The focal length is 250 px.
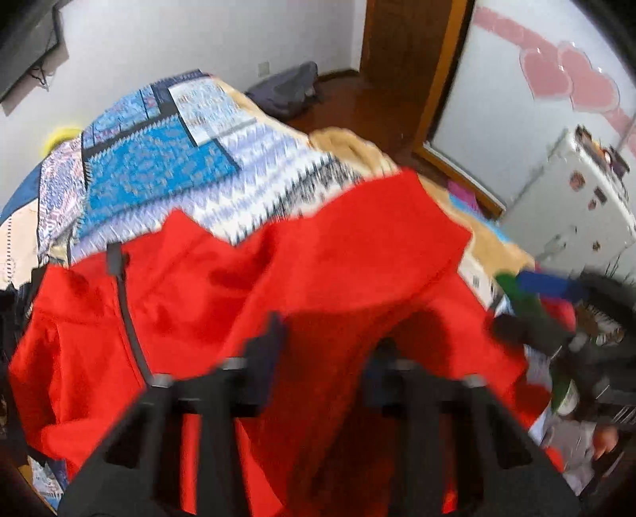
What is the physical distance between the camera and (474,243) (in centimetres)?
21.4

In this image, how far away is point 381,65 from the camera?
1348 mm

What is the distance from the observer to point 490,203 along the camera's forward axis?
88.3 centimetres

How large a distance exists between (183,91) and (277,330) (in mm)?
573

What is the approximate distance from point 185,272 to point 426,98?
176.8 centimetres

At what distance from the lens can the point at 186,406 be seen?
0.06 meters

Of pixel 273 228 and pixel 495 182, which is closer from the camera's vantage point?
pixel 273 228

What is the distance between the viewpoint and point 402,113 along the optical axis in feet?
4.33

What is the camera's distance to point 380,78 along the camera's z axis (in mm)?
1437

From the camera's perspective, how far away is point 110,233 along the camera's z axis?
200 millimetres

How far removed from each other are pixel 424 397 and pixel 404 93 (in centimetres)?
189.0

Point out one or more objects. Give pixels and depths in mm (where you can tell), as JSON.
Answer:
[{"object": "jacket", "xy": [246, 286], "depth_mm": 169}, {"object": "white cabinet", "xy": [572, 203]}]

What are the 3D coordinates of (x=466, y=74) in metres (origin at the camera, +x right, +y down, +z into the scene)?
(0.578, -0.720, 0.622)

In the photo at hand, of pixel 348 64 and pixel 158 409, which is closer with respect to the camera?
pixel 158 409

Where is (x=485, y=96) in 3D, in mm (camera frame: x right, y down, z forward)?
(651, -627, 630)

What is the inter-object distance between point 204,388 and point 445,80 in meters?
1.11

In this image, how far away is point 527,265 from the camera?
20.3 cm

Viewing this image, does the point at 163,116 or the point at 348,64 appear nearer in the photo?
the point at 163,116
